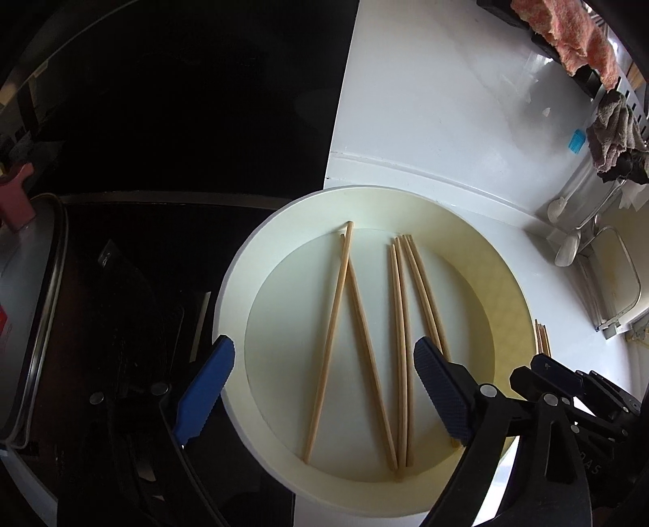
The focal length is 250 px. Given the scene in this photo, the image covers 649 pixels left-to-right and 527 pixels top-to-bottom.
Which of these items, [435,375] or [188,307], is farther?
[188,307]

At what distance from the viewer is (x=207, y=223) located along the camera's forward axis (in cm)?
28.8

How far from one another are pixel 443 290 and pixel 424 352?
176 millimetres

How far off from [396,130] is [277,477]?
0.389 metres

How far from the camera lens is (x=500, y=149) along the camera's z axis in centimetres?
28.6

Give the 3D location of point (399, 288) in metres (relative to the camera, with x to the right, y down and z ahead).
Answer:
(0.076, 0.017, 0.243)

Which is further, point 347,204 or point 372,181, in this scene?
point 372,181

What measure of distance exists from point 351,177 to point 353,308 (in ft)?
0.725

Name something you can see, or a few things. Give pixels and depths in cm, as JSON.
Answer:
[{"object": "plate", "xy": [284, 218], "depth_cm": 21.0}]

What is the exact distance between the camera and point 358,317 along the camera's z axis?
0.223m

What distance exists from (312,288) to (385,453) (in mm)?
164

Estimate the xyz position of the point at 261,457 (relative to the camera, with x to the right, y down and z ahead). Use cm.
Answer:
(-3.5, 10.5, 10.9)

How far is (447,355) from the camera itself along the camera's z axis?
21.2 cm

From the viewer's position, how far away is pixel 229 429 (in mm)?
176

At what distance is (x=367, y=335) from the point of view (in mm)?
213

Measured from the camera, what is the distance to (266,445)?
0.133 m

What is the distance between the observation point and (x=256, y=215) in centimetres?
30.6

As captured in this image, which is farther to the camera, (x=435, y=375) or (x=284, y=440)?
(x=284, y=440)
